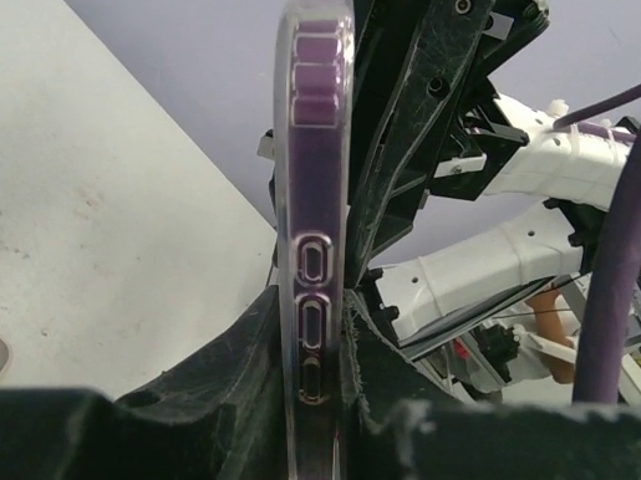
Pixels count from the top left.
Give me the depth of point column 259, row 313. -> 0.12 m, roughly.
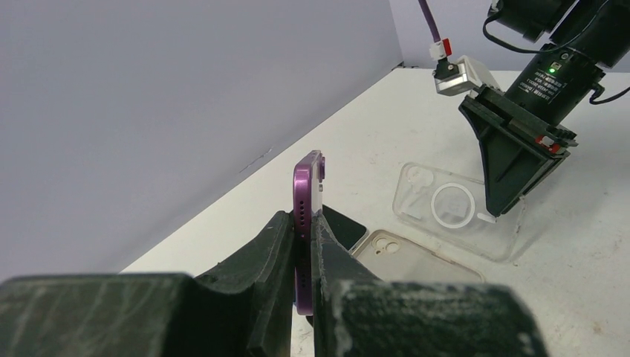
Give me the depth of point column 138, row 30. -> 0.54 m, roughly.
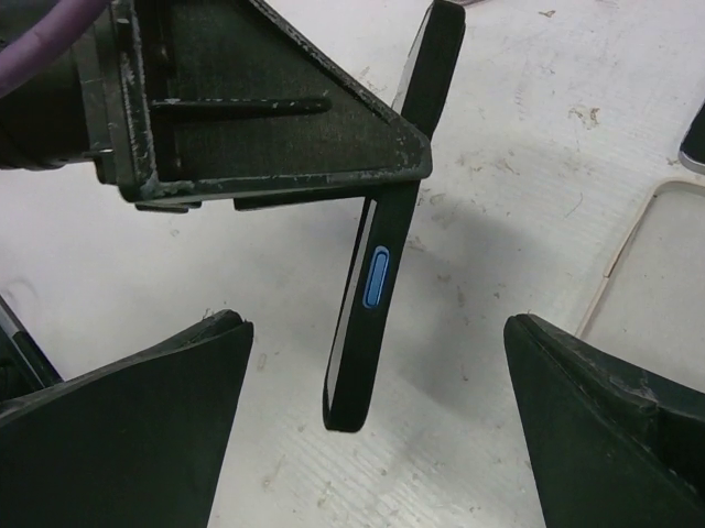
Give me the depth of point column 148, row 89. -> 0.12 m, roughly.
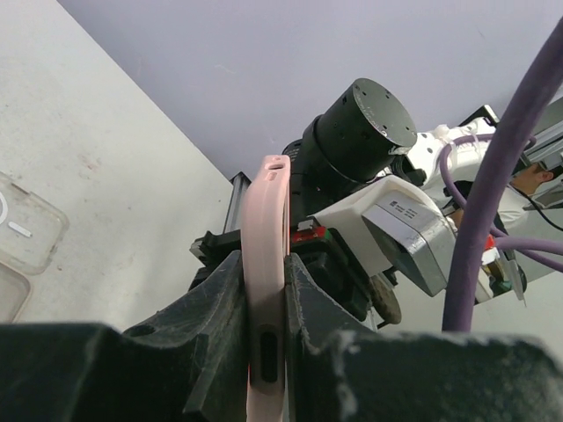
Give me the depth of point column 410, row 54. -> 0.71 m, roughly.
